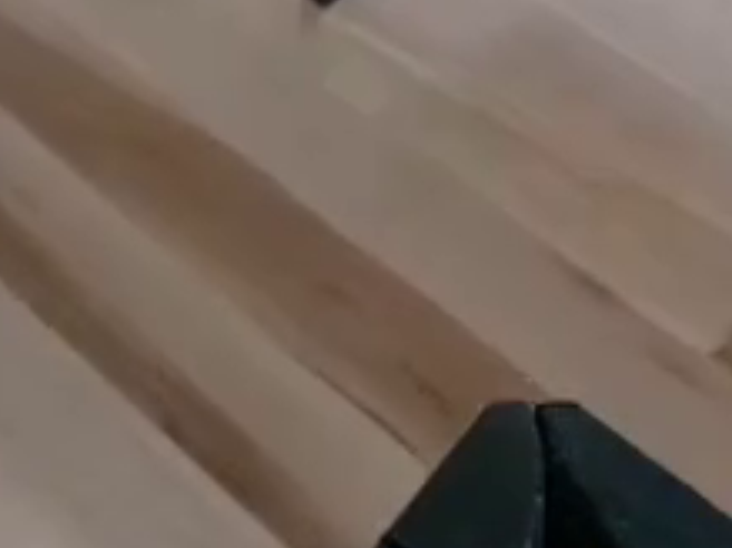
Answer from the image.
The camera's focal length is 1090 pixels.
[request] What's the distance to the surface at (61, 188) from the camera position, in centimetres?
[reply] 37.3 centimetres
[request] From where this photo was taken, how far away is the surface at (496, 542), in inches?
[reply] 2.9 inches
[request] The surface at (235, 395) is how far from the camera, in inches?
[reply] 12.9 inches
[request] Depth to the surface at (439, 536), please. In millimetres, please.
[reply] 74 millimetres
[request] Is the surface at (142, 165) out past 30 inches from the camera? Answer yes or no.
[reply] no
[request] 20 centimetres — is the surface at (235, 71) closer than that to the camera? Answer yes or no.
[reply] no
